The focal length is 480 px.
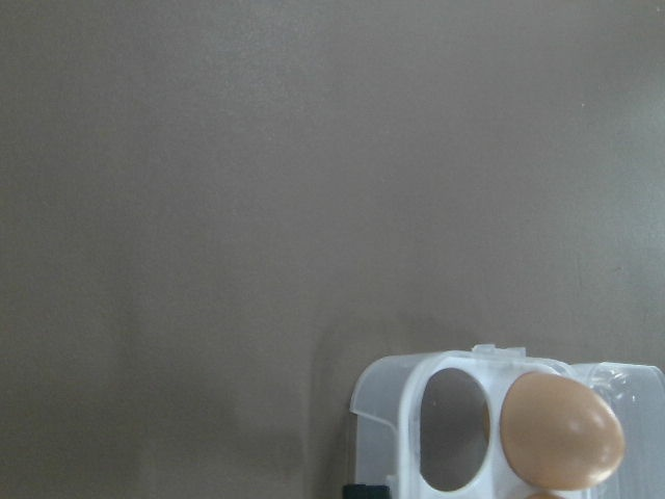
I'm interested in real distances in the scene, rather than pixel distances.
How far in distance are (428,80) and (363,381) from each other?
5.99 inches

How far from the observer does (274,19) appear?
0.197 metres

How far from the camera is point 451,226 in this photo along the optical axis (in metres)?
0.235

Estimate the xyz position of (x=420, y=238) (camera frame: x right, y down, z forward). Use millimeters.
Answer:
(40, -6, 222)

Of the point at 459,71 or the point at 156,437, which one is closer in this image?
the point at 156,437

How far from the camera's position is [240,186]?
0.176 m

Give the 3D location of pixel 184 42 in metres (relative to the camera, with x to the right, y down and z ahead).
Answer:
(-0.053, -0.076, 0.173)

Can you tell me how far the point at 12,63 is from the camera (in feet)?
0.465

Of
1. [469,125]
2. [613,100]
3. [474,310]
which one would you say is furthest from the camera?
[613,100]

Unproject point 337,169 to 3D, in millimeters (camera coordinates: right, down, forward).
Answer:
(2, -34, 202)

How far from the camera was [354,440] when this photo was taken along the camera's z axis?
0.184 m

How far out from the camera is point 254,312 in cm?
17.0

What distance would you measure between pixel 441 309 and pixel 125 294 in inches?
5.33

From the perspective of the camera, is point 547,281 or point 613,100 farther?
point 613,100

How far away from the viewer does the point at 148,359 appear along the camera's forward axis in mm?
148

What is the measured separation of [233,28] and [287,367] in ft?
0.426

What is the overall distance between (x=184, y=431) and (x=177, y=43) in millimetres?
132

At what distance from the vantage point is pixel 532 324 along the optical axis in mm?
257

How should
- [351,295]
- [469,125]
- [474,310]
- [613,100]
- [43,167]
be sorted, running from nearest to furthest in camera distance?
1. [43,167]
2. [351,295]
3. [474,310]
4. [469,125]
5. [613,100]

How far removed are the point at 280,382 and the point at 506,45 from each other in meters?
0.240

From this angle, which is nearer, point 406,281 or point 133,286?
point 133,286

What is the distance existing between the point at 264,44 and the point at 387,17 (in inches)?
2.96

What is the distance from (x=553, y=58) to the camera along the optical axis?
1.039ft
